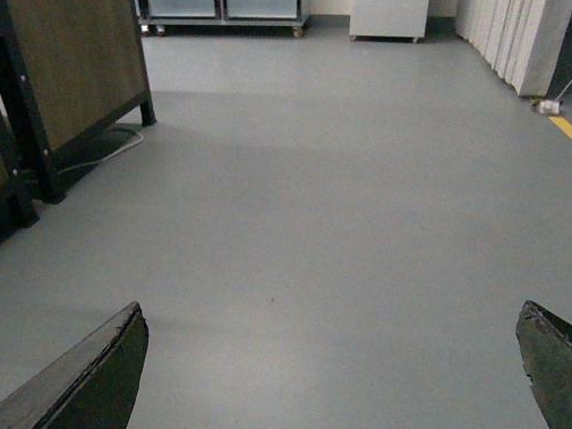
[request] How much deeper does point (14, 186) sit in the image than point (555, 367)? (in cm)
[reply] About 106.1 cm.
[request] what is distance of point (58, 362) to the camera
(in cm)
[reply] About 7.9 cm.
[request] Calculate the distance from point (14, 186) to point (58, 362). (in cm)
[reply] About 125.8 cm.
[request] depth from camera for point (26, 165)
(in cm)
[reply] About 122.8 cm.
